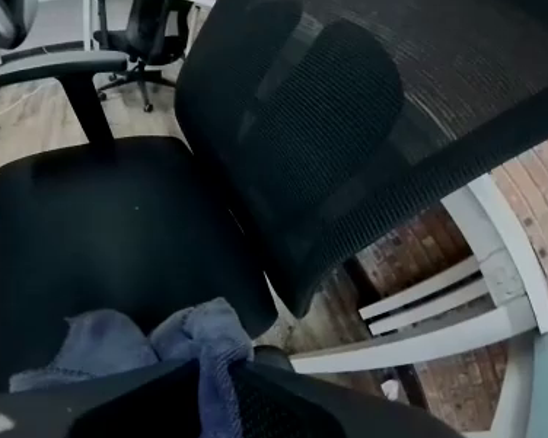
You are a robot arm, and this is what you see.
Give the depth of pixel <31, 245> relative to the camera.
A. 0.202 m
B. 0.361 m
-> A. 0.202 m
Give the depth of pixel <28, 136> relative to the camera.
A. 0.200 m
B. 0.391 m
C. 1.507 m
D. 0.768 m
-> D. 0.768 m
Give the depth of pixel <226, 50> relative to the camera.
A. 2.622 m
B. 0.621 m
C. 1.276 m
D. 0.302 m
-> D. 0.302 m
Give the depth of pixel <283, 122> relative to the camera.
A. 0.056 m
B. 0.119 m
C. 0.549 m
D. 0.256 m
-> D. 0.256 m
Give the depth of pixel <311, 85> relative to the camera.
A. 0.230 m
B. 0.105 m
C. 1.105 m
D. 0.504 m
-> A. 0.230 m
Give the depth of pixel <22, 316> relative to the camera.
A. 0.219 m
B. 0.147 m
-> B. 0.147 m
